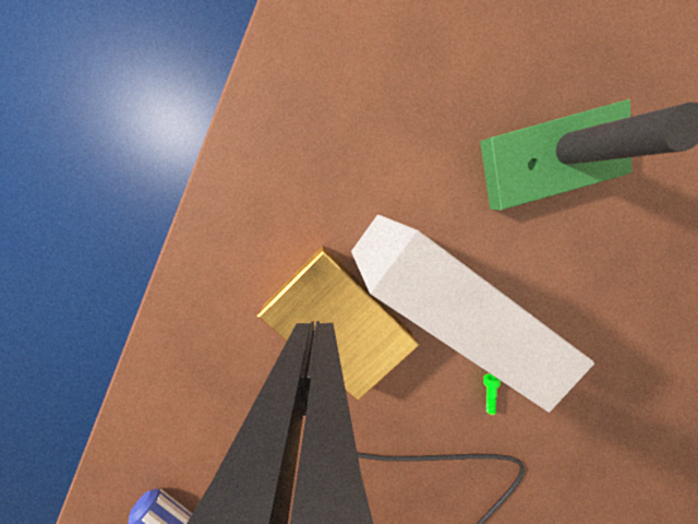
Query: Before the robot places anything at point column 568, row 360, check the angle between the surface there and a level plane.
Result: around 0°
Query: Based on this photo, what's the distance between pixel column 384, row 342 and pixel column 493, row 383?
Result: around 8.2 centimetres
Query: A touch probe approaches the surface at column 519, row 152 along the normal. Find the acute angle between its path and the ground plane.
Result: around 90°
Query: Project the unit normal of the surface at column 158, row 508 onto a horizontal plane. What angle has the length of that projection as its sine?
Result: around 67°
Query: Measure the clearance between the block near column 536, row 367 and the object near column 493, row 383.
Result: around 3.6 centimetres
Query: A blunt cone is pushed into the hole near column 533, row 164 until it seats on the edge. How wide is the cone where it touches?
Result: around 0.6 centimetres
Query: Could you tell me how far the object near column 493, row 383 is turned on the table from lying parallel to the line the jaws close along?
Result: around 84°
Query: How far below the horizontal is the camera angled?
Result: around 76°
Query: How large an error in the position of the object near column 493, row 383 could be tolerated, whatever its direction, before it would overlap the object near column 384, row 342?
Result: around 6.0 centimetres
